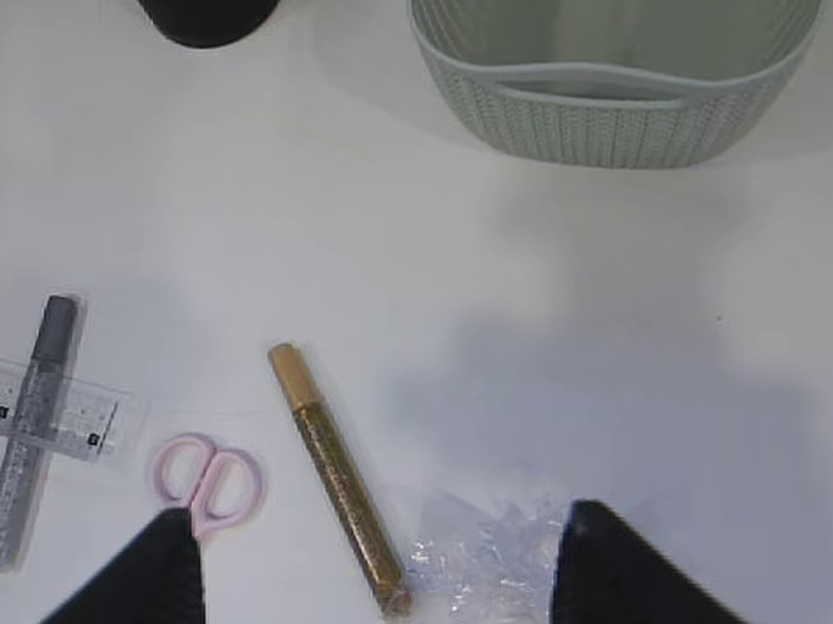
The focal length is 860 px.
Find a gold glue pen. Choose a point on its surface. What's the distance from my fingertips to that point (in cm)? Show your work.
Where the fingertips would meet: at (373, 529), depth ≈ 12.1 cm
Gold glue pen: at (336, 480), depth ≈ 36.5 cm
Ahead = object depth - fingertip depth = 36.5 - 12.1 = 24.4 cm
Right of the fingertips ≈ -1.8 cm
Down from the fingertips ≈ 3.1 cm
Distance = sqrt(ahead^2 + right^2 + down^2) = sqrt(24.4^2 + (-1.8)^2 + 3.1^2) = 24.7 cm
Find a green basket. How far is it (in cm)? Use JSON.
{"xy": [617, 39], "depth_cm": 40.2}
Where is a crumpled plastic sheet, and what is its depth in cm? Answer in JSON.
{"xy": [491, 566], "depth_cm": 35.4}
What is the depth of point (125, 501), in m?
0.40
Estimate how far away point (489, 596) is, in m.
0.35
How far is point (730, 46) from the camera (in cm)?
38.6
